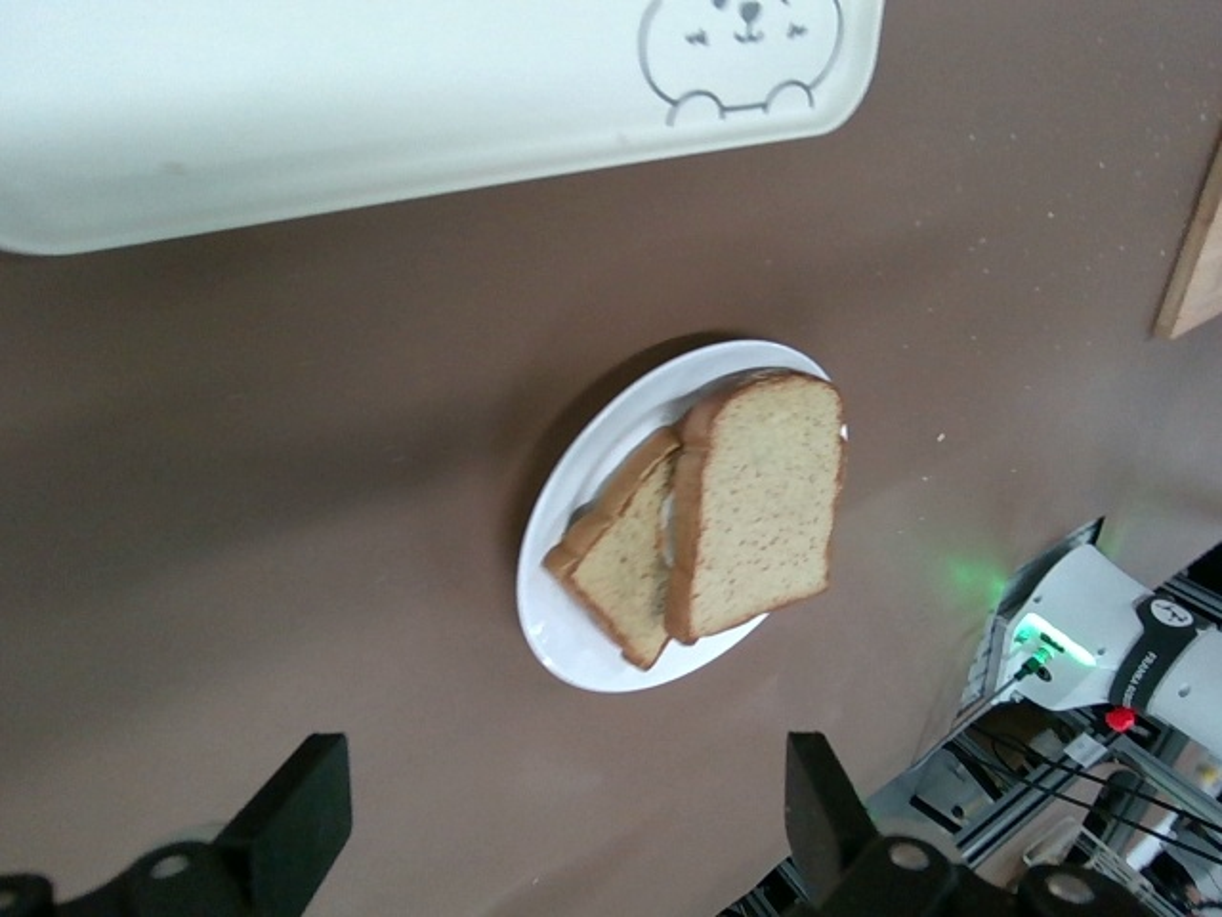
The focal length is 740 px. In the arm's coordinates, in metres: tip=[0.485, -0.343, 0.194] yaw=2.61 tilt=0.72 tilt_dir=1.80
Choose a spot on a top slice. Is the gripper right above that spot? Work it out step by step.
Top slice: pixel (757, 503)
Spot straight below the gripper: (344, 401)
Error right in the picture ≈ 0.181 m
Error up in the picture ≈ -0.089 m
Picture right, in the arm's axes = (cos(yaw), sin(yaw)) = (cos(2.61), sin(2.61)) = (-0.862, 0.507)
Picture up, in the arm's axes = (-sin(yaw), cos(yaw)) = (-0.507, -0.862)
Move = error right · picture right + error up · picture up = 0.181 · (-0.862, 0.507) + (-0.089) · (-0.507, -0.862) = (-0.111, 0.168) m
New position = tip + move = (0.485, -0.343) + (-0.111, 0.168) = (0.374, -0.175) m
Distance to move = √((-0.111)² + 0.168²) = 0.201 m
Lined up (within 0.02 m)? 0.201 ≥ 0.02, so no
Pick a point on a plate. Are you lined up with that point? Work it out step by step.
Plate: pixel (573, 633)
Spot straight below the gripper: (344, 401)
Error right in the picture ≈ 0.085 m
Error up in the picture ≈ -0.161 m
Picture right, in the arm's axes = (cos(yaw), sin(yaw)) = (cos(2.61), sin(2.61)) = (-0.862, 0.507)
Picture up, in the arm's axes = (-sin(yaw), cos(yaw)) = (-0.507, -0.862)
Move = error right · picture right + error up · picture up = 0.085 · (-0.862, 0.507) + (-0.161) · (-0.507, -0.862) = (0.008, 0.182) m
New position = tip + move = (0.485, -0.343) + (0.008, 0.182) = (0.493, -0.161) m
Distance to move = √(0.008² + 0.182²) = 0.182 m
Lined up (within 0.02 m)? 0.182 ≥ 0.02, so no
